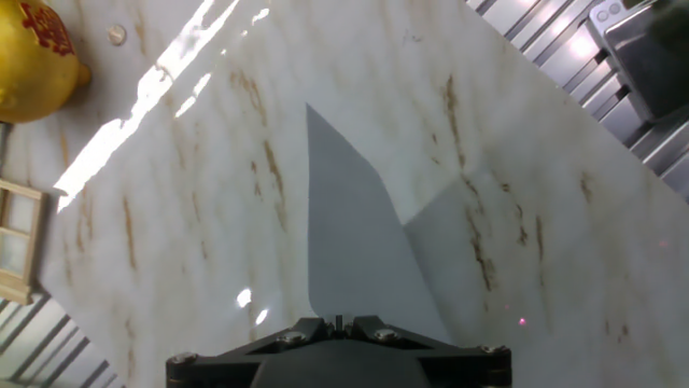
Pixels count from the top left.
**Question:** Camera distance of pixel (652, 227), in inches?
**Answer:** 18.9 inches

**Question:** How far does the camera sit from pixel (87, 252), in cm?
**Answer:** 62.1 centimeters

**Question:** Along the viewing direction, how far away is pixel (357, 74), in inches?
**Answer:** 21.1 inches

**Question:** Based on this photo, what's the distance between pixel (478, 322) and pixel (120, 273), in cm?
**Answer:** 43.6 centimeters

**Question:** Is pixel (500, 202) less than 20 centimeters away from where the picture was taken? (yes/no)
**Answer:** no

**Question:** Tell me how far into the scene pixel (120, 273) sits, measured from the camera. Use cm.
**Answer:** 61.2 centimeters

